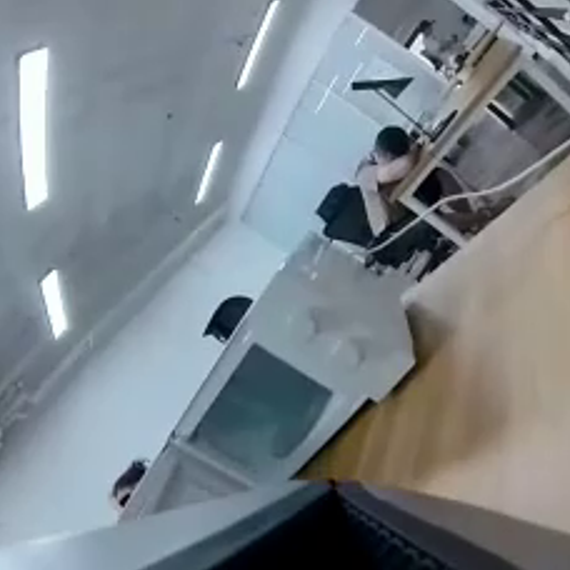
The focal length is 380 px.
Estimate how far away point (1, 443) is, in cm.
364.3
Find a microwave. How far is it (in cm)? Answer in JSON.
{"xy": [323, 343], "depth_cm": 54.0}
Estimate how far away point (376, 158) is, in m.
2.058
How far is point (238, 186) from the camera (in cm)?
617.0
